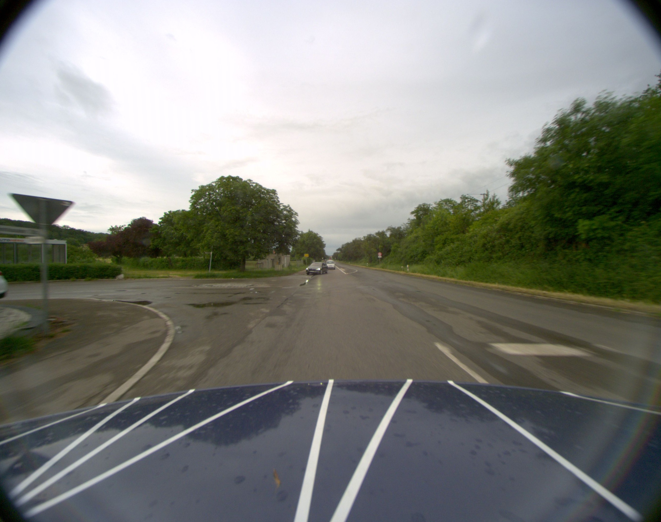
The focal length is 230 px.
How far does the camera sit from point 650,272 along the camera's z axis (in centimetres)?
837

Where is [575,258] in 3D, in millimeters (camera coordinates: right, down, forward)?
(11791, -259, 11210)

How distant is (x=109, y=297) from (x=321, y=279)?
13.5 meters

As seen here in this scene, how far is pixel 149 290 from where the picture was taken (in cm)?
1311

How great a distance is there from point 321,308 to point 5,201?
7539 mm

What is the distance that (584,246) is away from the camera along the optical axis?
11288mm

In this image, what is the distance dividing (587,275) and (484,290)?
3.97 meters

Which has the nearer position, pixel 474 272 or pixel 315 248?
pixel 474 272

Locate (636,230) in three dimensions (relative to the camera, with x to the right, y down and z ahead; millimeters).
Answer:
(12657, -1382, 9649)

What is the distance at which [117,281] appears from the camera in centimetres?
1729

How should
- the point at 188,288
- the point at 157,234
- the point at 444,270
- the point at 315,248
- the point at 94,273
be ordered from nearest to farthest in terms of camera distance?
the point at 188,288 < the point at 94,273 < the point at 444,270 < the point at 157,234 < the point at 315,248

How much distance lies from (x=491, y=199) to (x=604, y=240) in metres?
17.2

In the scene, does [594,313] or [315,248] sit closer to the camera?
[594,313]

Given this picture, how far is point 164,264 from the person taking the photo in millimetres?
38510

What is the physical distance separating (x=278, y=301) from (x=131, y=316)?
4671 millimetres

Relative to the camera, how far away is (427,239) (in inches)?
1238

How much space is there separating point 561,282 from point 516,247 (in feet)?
18.3

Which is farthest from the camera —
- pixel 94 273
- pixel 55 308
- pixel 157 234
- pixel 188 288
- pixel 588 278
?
pixel 157 234

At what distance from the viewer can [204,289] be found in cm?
1357

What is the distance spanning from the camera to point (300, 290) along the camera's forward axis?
13.0 meters

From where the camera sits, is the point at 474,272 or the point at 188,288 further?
the point at 474,272

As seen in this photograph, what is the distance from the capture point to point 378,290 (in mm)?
12980

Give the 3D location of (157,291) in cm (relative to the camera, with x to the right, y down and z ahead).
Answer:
(-951, 153, 1269)
